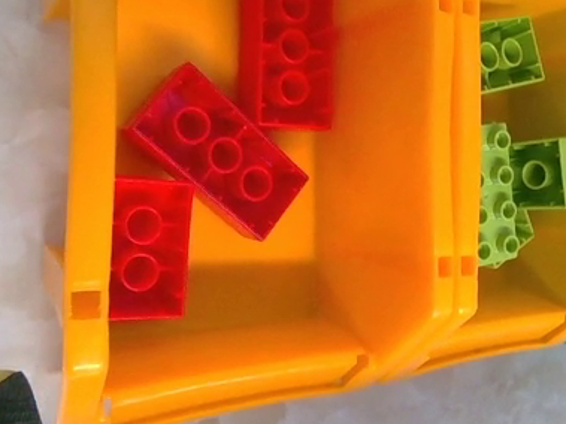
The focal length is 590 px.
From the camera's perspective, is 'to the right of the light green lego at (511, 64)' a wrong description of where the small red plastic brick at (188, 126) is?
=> yes
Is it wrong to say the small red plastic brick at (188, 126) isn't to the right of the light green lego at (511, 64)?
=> no
